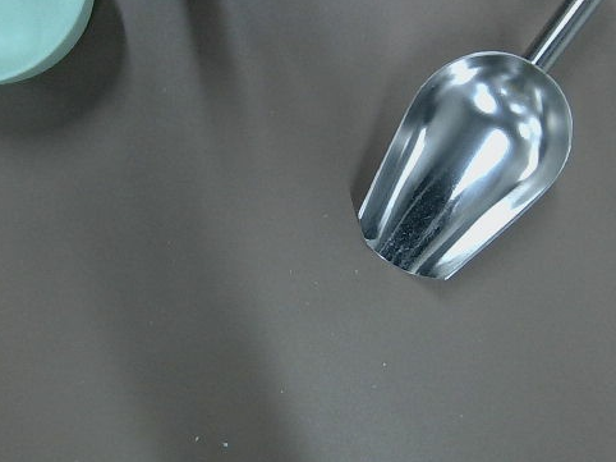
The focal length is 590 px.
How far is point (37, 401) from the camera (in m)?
0.395
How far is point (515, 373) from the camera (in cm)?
39.1
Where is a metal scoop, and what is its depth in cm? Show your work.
Position in the image: (482, 141)
Endpoints: (470, 54), (568, 151)
Size in pixels = √((568 - 470)² + (151 - 54)²) = 138 px
Real size ≈ 8.2 cm
Depth = focal length · real size / size in pixels = 590 · 8.2 / 138 = 35.1 cm
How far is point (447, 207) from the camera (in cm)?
37.0
